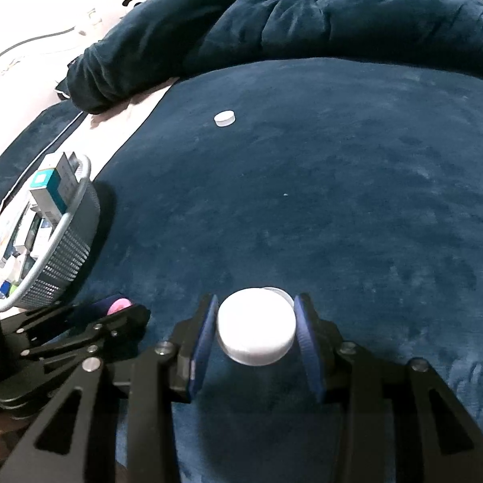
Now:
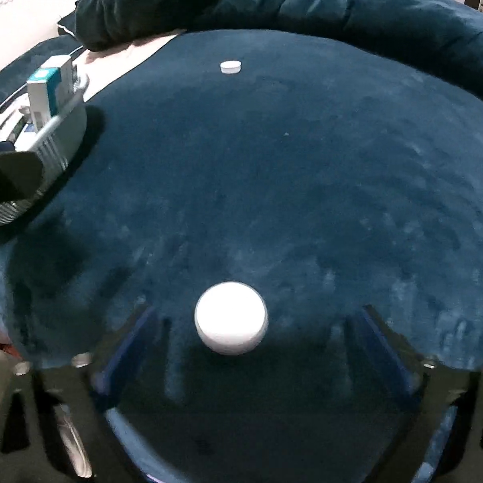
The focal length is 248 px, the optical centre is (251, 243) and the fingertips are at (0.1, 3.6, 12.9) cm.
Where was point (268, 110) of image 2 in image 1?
[267, 163]
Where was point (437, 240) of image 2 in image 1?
[450, 282]
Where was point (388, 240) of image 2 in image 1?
[398, 298]
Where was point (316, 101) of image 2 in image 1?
[313, 139]
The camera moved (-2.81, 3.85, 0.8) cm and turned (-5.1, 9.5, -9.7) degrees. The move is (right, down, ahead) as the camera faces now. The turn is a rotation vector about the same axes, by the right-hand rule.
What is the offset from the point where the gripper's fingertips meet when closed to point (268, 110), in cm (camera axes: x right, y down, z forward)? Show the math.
Same point in image 1: (267, 163)
Lens distortion: too large to triangulate
Depth ~ 23.5 cm
Right of the camera ~ 1.8 cm
Down from the camera ~ -14.2 cm
Offset = (right, down, depth) - fingertips = (1.8, -14.2, 23.5) - (0.1, 3.6, 12.9) = (1.7, -17.8, 10.6) cm
If I closed now, would that point be between the fingertips? no
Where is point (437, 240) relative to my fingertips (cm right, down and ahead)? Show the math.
Same point in image 1: (450, 282)
Lens distortion: significant, but it mostly cancels in the depth
Without the rotation = (450, 282) rotated by (5.1, -9.5, 9.7) degrees = (382, 283)
Disparity in x = 382 - 437 = -55 px
Pixels from centre = 382 - 251 = 131 px
Depth = (focal length * move right - pixels from centre * move ahead) / disparity = (248 * (-2.81) - 131 * 0.8) / (-55) = (-696.88 - 104.8) / (-55) = -801.68 / (-55) = 14.6 cm
Right of the camera ~ 13.8 cm
Down from the camera ~ -0.2 cm
Offset = (right, down, depth) - fingertips = (13.8, -0.2, 14.6) - (0.1, 3.6, 12.9) = (13.7, -3.8, 1.7) cm
If I closed now, would that point be between the fingertips? no
